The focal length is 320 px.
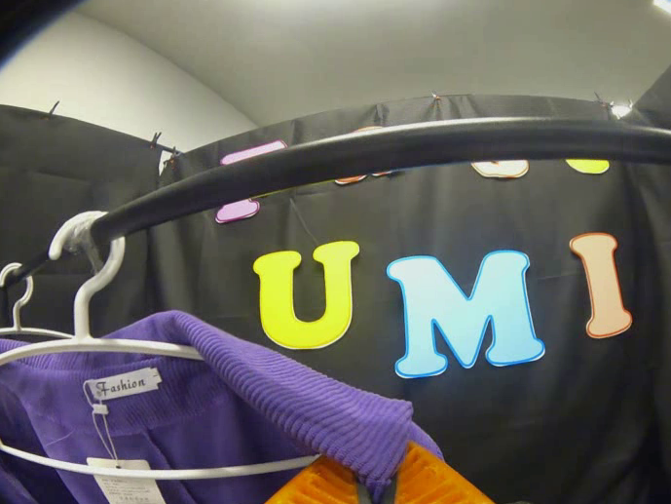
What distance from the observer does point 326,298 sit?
76.6 centimetres

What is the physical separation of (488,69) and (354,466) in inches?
105.70

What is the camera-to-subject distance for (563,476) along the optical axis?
1.354 ft

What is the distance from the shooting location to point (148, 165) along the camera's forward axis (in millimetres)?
1252

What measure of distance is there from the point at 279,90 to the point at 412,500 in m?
2.641

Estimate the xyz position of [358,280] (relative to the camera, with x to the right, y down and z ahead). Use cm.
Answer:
(5.7, 7.8, 76.0)

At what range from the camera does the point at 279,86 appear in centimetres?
209.3

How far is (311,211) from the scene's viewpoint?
90.6cm

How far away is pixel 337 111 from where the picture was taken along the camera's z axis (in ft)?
3.492

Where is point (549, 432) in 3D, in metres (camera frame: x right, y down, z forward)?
(0.486, 0.460, 0.473)

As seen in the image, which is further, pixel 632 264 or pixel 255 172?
pixel 632 264

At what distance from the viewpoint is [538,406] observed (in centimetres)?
50.9

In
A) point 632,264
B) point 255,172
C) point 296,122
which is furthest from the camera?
point 296,122

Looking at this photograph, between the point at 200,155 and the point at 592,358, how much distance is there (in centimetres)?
159.1

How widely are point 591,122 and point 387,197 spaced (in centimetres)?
77.6

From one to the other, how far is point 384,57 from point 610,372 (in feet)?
7.777

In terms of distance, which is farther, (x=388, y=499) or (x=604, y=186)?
(x=604, y=186)

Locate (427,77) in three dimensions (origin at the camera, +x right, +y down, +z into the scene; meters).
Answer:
(0.643, -1.587, 2.021)

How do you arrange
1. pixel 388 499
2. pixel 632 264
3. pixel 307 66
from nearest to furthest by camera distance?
pixel 388 499, pixel 632 264, pixel 307 66

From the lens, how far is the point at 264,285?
2.776 ft

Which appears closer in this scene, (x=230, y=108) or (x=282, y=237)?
(x=282, y=237)

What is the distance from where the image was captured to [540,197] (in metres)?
0.703

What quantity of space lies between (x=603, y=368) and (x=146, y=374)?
86.0 centimetres
